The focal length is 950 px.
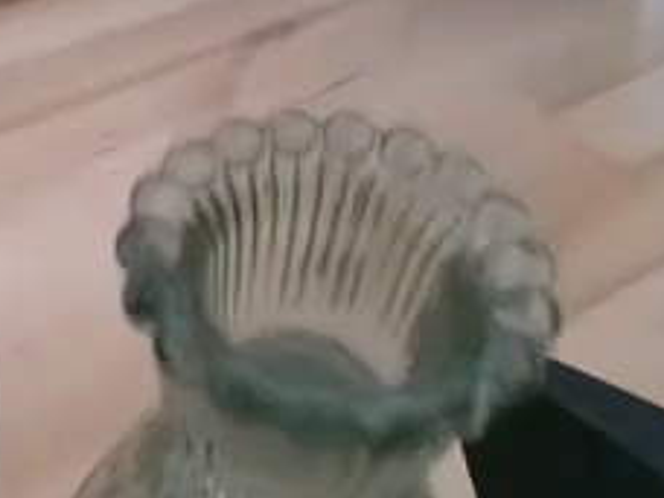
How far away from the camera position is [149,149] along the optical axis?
228 millimetres

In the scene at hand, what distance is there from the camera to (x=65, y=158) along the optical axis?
0.724 feet

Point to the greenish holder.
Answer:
[301,458]

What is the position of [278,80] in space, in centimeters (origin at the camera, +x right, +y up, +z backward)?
(-1.5, 4.6, -25.6)

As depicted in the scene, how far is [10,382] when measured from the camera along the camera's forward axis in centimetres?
17.5

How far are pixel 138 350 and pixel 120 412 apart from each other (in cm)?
1.5

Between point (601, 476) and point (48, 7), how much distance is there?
224 millimetres

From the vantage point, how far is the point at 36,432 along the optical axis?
0.169 metres

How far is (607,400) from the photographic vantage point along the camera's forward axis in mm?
92

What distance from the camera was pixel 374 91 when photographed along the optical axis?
260 millimetres

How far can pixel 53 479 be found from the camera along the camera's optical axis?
0.534 feet

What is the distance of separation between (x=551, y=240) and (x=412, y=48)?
79mm

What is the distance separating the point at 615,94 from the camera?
276 millimetres

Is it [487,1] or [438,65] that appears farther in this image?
[487,1]

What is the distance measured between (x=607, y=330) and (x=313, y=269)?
0.135 m

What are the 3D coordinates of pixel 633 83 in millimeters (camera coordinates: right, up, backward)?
(82, 47, -283)
